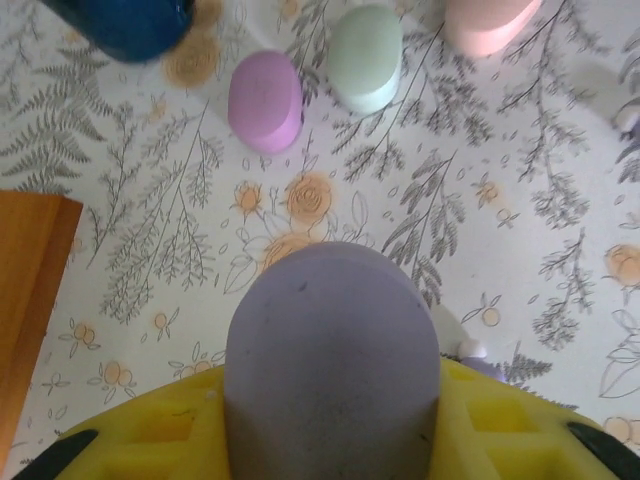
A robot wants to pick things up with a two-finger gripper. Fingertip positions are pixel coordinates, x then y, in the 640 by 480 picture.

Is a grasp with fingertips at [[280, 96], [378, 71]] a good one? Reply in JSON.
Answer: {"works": false, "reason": "finger_hits_object"}

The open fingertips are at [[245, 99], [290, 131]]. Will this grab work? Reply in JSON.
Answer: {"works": false, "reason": "too_narrow"}

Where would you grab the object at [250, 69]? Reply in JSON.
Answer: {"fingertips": [[226, 117], [321, 104]]}

